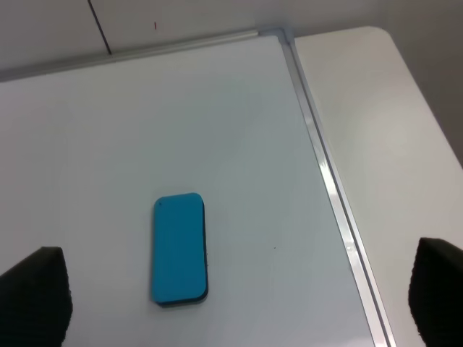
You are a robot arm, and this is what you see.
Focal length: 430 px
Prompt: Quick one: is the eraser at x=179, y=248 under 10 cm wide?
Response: Yes.

